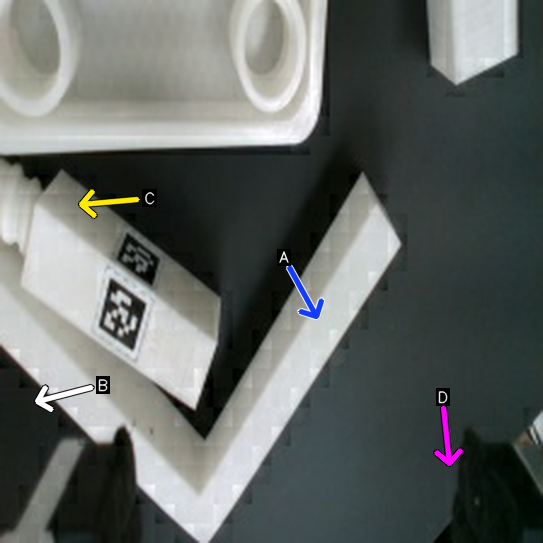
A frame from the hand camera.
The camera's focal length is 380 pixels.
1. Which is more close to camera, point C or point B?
point C
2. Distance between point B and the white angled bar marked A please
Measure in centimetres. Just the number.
18.8
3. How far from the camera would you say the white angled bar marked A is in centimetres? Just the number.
21.6
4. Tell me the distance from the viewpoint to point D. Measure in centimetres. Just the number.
29.0
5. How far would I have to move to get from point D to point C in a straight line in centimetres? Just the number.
27.1
